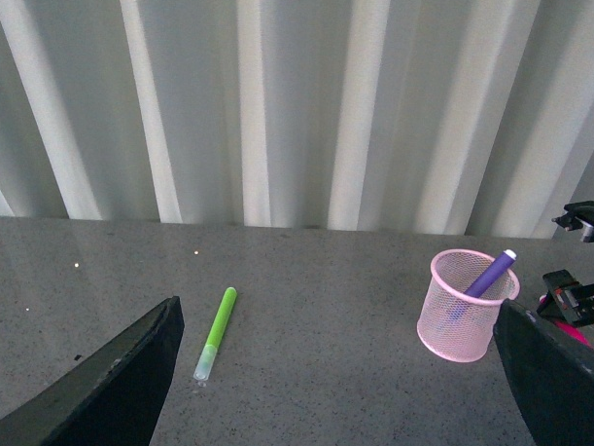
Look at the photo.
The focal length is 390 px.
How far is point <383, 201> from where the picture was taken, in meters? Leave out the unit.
0.671
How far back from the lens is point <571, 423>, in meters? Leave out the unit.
0.074
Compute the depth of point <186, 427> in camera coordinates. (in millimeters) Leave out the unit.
349
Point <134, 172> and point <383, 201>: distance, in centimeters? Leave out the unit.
43.0
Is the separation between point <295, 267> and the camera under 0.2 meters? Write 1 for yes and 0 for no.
0
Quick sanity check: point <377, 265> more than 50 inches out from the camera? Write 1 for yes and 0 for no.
0
